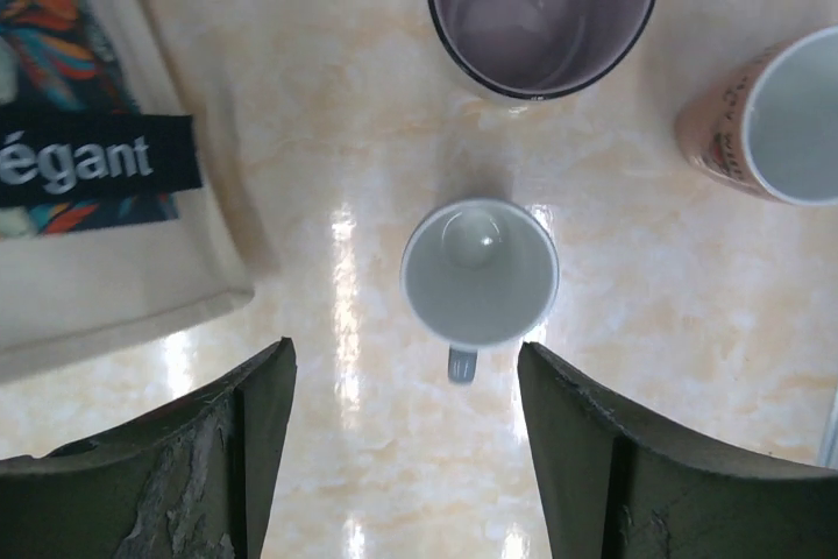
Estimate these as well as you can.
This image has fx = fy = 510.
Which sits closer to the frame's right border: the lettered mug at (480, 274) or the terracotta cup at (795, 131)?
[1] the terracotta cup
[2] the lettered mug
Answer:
1
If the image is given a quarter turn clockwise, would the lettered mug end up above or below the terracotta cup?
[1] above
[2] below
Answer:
1
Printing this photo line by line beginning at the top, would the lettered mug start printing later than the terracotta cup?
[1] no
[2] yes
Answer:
2
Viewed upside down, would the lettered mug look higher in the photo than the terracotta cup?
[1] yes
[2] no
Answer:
1
